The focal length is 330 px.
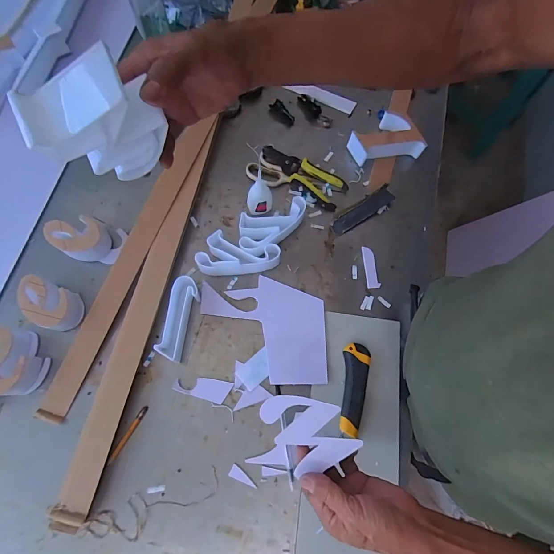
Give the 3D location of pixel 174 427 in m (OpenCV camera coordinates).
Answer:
(-0.152, 0.224, 0.492)

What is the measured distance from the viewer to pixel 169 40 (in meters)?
0.276

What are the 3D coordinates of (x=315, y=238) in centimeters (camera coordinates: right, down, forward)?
(7.1, -6.9, 60.2)

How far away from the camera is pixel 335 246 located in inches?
23.49

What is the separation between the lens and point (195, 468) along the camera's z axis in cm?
47.5

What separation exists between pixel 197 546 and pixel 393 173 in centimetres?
70.3

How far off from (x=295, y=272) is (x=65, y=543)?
0.499m

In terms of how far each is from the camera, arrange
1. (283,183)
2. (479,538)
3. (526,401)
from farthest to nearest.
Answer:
(283,183), (479,538), (526,401)

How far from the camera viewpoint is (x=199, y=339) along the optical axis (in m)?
0.533

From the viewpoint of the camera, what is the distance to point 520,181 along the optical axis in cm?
161.5

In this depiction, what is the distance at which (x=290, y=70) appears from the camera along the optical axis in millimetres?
331

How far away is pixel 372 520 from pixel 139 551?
32.6 cm

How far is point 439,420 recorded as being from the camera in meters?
0.348

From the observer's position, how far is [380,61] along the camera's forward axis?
340 mm

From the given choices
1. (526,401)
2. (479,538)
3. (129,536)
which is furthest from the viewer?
(129,536)

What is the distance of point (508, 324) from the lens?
264mm

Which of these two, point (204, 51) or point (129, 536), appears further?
point (129, 536)

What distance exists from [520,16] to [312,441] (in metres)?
0.442

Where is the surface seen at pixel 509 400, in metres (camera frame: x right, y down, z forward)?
(0.183, 0.097, 0.260)

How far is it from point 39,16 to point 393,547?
1.015 meters

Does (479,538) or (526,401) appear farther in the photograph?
(479,538)

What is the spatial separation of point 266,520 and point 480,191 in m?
1.773
